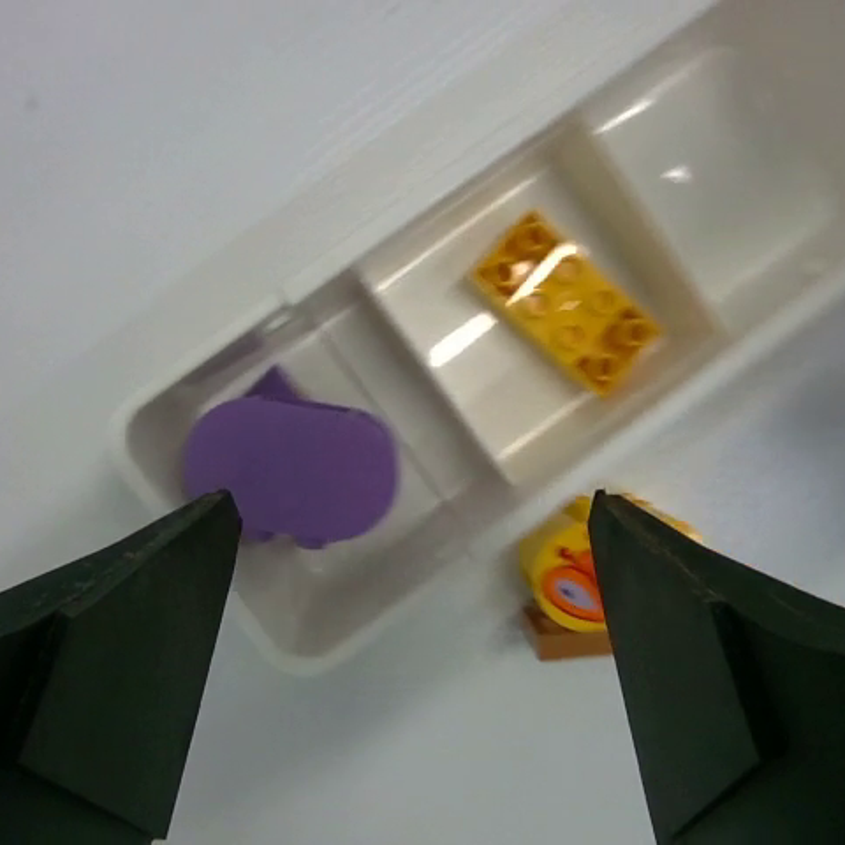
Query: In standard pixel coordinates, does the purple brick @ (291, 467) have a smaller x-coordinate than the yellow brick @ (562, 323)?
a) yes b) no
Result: a
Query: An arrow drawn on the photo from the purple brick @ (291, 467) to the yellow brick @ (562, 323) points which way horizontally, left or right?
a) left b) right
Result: b
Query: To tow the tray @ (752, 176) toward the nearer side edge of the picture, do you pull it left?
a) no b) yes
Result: a
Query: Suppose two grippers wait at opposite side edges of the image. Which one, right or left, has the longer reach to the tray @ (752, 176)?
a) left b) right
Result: a
